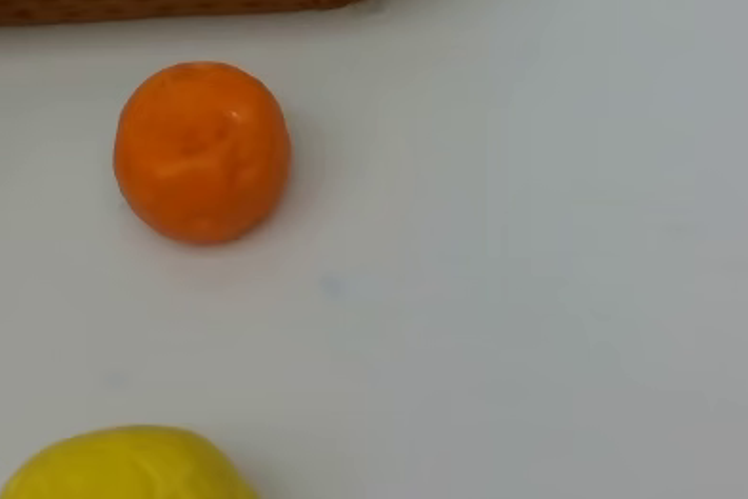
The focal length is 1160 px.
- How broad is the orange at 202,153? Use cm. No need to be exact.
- That'd be about 7 centimetres.
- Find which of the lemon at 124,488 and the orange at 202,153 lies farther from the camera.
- The orange is further.
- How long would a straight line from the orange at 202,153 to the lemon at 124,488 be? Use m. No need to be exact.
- My estimate is 0.14 metres.
